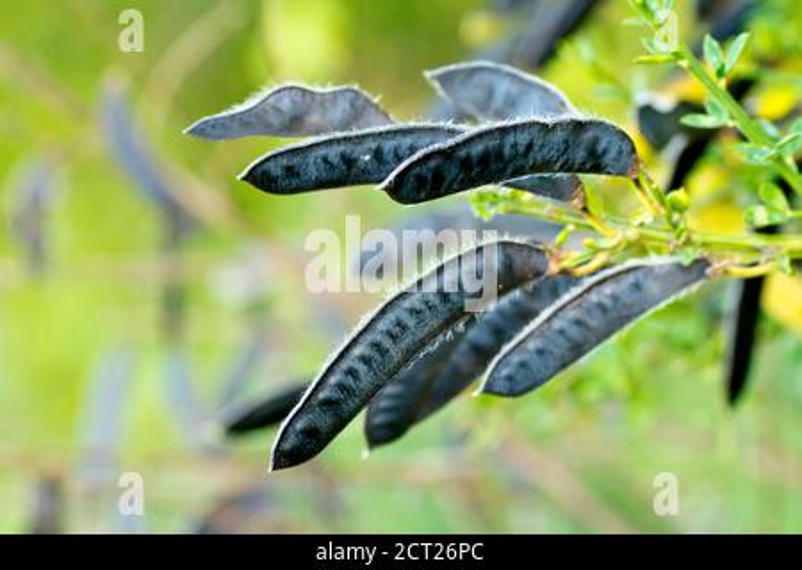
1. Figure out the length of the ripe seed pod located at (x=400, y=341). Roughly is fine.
4 cm
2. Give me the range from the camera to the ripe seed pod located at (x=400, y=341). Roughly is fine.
24 cm
